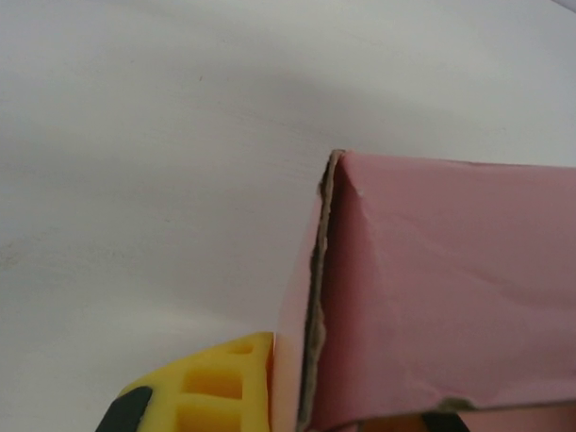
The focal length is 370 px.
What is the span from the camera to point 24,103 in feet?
0.617

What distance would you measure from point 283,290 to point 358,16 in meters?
0.231

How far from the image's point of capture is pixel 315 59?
0.883 feet

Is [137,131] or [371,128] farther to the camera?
[371,128]

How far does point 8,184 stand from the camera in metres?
0.175

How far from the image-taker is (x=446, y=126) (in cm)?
30.1

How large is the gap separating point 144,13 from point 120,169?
10.6 cm

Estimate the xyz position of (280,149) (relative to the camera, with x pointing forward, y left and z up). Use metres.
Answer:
(0.237, 0.005, 0.043)

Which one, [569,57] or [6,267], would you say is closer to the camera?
[6,267]

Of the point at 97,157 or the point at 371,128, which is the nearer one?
the point at 97,157

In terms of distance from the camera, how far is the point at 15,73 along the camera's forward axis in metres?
0.190

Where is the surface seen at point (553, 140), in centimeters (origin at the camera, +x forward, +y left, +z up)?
(35.1, -25.3, 7.2)

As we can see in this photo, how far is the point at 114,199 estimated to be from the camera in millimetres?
192

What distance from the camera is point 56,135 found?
0.622ft

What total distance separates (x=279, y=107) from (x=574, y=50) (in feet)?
1.253

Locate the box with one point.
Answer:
[457, 291]

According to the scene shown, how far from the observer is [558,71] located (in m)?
0.389

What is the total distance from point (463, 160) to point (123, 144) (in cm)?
25.0
